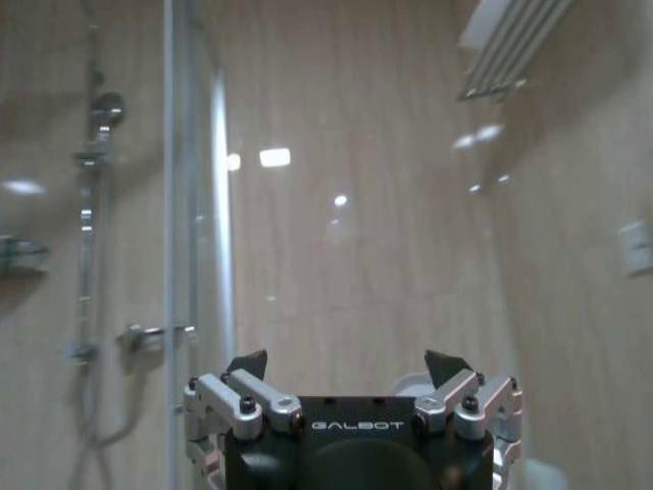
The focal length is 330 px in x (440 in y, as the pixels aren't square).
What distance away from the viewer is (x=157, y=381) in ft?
3.766

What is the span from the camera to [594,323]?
0.928 metres

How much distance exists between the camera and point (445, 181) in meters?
1.412

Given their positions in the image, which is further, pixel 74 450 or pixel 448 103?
pixel 448 103

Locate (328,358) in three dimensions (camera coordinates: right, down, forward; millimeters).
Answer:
(-5, 306, 1223)

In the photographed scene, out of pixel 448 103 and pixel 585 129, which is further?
pixel 448 103

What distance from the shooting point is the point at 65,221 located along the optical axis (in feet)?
4.009

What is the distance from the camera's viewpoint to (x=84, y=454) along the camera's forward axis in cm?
107.8

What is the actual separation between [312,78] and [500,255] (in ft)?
3.184

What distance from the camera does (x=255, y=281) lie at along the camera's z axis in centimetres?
125.6

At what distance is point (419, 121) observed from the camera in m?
1.457

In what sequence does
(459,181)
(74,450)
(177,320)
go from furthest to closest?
(459,181) → (74,450) → (177,320)

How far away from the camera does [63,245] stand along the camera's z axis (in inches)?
47.41

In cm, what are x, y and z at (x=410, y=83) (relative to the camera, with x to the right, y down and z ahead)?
(36.7, -56.0, 149.3)

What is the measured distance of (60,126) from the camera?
128.8cm

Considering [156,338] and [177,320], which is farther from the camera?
[156,338]

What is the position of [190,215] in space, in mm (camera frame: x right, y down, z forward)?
(-385, -68, 913)

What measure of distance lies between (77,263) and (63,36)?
74.5 cm

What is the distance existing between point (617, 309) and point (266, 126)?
1.256 m

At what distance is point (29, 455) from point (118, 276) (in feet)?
1.614

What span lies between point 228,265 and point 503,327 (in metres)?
1.089

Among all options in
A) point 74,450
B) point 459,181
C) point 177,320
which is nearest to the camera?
point 177,320

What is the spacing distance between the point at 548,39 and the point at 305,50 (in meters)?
0.928
